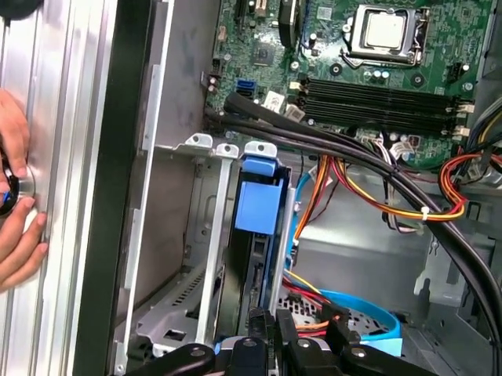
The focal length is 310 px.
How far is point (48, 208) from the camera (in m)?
0.36
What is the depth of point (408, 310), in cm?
31.2
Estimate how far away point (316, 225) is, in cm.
31.9
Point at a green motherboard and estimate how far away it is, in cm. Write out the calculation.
Position in the image: (249, 52)
Edge pixels: (214, 54), (480, 54)
Span in the image = 480 - 214 = 266 px
True span: about 24.6 cm
Distance = focal length * true span / span in the image = 310 * 24.6 / 266 = 28.7 cm
